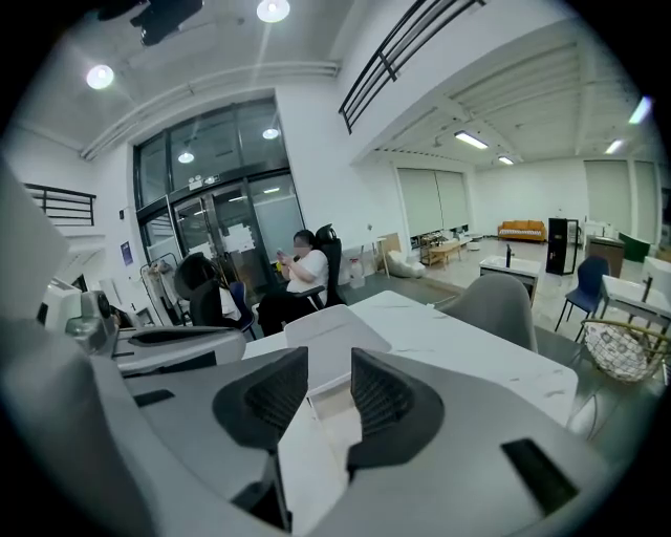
Operator: How far does the camera sit from the point at [401, 216]?
Robot: 3.34 metres
Operator: Checking: how far is the lid located at [327, 333] from the point at [401, 216]?
Robot: 3.64 metres
Operator: If you stretched a string from the point at [196, 257] straight to the point at [230, 140], how long would it be?
Robot: 3.40 metres
Operator: The point at [196, 257]: how much farther than the lid located at [327, 333]?
Robot: 0.18 metres
Operator: Is the point at [244, 293] nearer the camera than the point at [230, 140], or is it the reverse?
Robot: the point at [244, 293]
